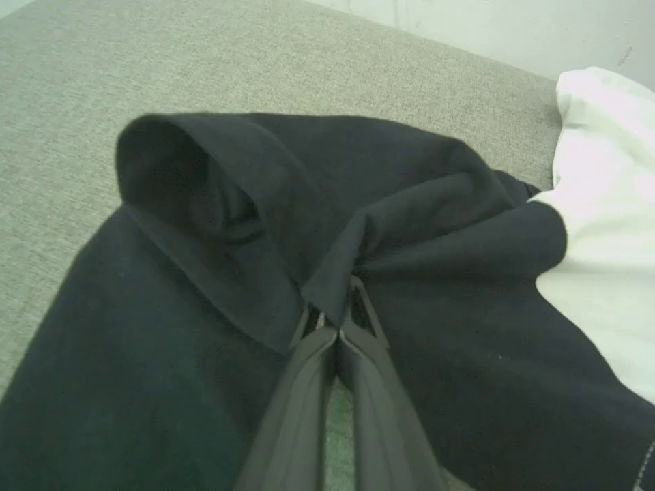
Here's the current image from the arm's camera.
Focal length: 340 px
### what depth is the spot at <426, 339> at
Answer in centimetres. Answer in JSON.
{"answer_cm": 11.8}

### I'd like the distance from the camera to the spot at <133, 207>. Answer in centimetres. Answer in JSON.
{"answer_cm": 12.7}

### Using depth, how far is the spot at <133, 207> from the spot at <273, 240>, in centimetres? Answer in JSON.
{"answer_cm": 5.3}

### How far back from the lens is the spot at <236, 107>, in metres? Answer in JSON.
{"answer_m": 0.187}

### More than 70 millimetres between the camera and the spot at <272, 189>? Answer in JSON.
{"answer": true}

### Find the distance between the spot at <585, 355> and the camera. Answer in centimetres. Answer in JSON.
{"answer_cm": 12.1}

